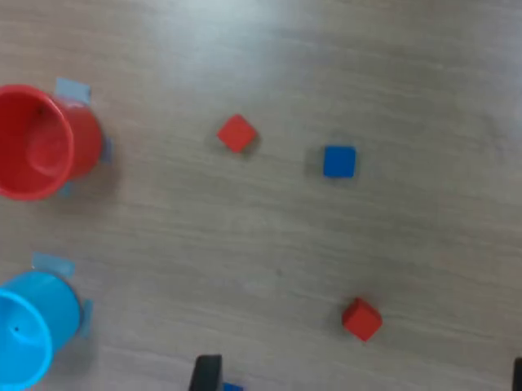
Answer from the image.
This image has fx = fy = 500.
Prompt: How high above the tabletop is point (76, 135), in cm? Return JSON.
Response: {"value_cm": 6.6}

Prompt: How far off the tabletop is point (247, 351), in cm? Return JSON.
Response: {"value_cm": 0.0}

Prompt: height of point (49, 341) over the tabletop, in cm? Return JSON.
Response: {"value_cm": 7.6}

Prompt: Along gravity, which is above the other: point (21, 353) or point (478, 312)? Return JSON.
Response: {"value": "point (21, 353)"}

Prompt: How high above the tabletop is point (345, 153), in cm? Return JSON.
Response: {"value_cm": 2.6}

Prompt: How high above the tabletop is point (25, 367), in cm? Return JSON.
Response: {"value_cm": 4.5}

